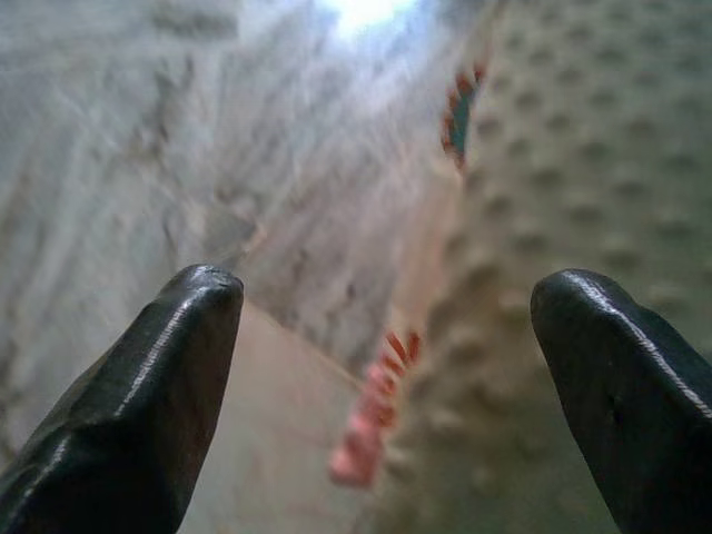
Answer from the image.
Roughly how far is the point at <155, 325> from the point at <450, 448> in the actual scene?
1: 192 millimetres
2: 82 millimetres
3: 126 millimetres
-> 2
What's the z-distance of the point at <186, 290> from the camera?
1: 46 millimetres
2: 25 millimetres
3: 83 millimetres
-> 3
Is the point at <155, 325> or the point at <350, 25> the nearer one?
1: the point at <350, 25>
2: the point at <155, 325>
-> 2
